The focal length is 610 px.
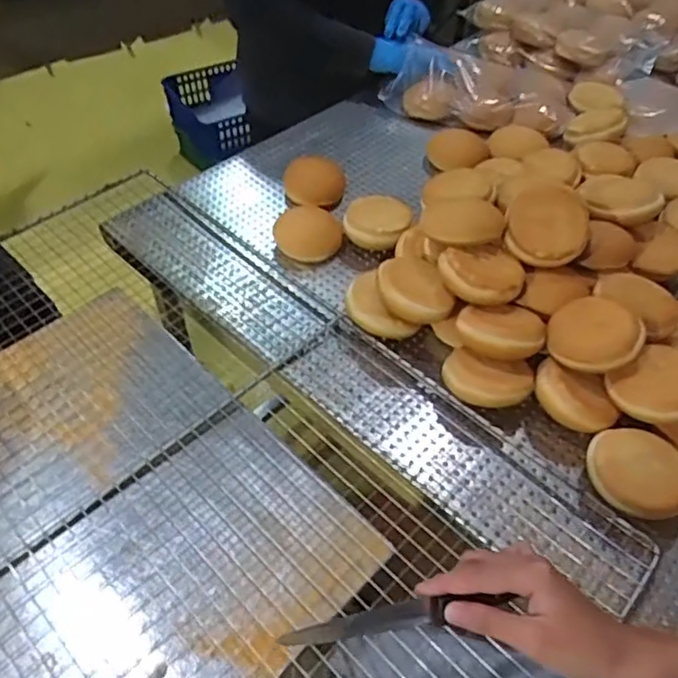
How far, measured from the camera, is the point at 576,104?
3.391 ft

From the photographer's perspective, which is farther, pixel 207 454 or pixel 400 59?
pixel 400 59

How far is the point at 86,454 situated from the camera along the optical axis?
0.657m

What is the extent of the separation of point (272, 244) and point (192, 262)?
117 mm

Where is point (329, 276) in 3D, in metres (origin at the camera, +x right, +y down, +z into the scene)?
(-0.013, -0.088, 0.866)

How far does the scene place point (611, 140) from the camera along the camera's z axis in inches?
37.41

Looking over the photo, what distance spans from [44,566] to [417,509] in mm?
362

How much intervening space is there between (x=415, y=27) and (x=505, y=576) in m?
0.974

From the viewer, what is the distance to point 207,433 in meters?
0.677

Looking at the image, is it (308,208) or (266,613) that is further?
(308,208)

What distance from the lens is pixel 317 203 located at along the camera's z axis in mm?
977

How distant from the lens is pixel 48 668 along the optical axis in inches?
20.78

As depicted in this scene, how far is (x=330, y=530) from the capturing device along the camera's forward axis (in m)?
0.609

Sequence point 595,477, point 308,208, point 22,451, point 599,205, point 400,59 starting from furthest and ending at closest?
point 400,59, point 308,208, point 599,205, point 22,451, point 595,477

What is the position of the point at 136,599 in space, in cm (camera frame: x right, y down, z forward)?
(-18.8, 24.2, 57.1)

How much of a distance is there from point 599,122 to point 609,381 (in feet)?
1.692

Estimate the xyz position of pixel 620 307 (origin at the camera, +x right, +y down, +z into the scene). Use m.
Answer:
(0.296, -0.033, 0.647)

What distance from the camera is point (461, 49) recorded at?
1203 mm

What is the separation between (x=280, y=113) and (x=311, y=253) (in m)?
0.867

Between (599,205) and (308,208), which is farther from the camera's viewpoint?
(308,208)

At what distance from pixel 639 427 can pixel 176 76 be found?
224.6 centimetres

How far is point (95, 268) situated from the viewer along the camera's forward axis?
83.8 centimetres

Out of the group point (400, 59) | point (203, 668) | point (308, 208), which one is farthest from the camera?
point (400, 59)
